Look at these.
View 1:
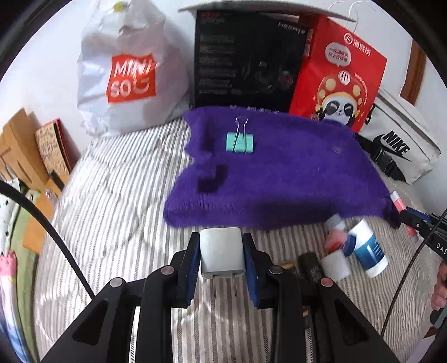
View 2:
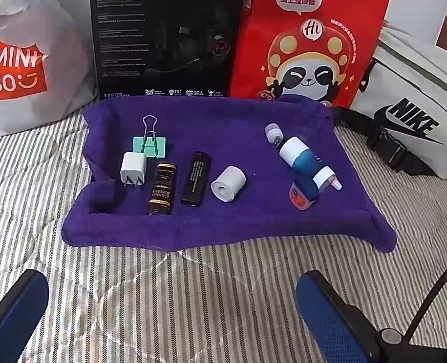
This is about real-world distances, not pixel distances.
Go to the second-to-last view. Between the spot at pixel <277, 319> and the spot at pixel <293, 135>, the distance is 326 mm.
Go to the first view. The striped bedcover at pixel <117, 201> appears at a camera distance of 199 mm.
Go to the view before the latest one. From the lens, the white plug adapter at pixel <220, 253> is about 99 mm away.
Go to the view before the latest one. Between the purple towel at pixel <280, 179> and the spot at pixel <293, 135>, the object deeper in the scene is the spot at pixel <293, 135>.
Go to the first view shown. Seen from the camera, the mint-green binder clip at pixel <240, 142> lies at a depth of 253 mm.
